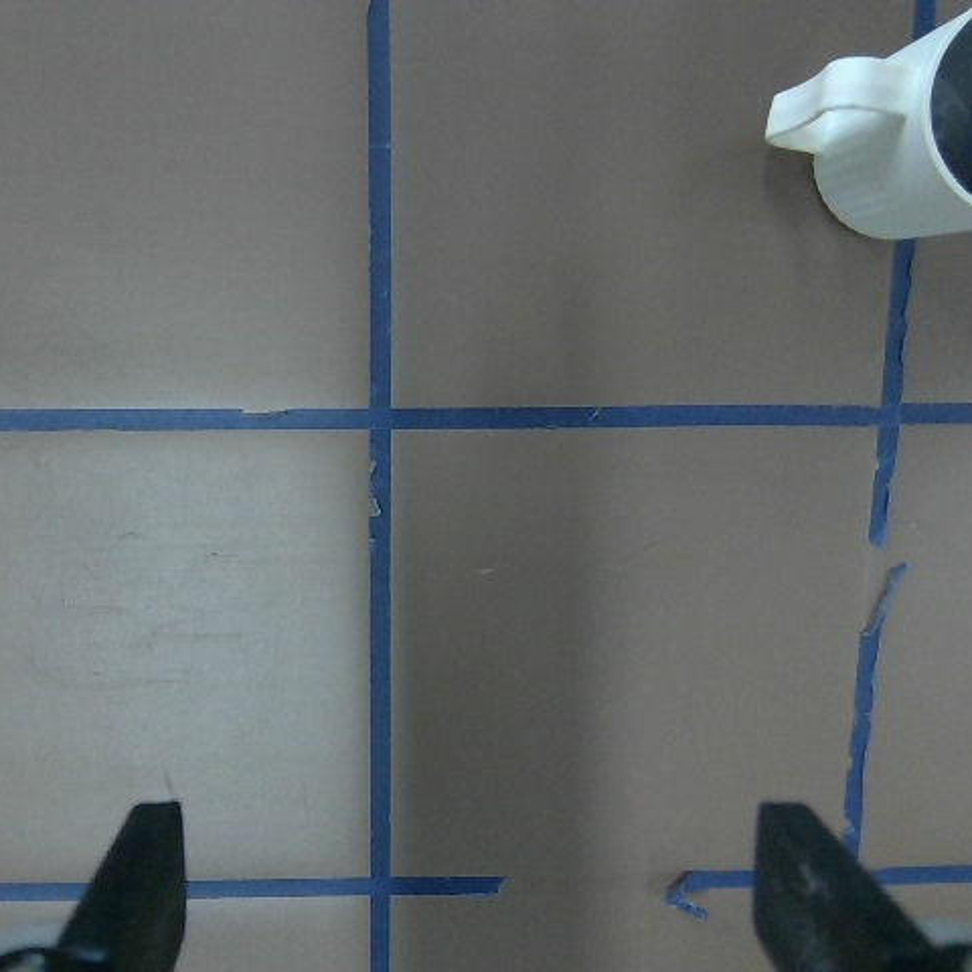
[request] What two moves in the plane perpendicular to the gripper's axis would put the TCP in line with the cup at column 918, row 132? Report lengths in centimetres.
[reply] Right by 17.2 centimeters, up by 16.3 centimeters
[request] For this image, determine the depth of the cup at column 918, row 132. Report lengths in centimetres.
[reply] 32.9 centimeters
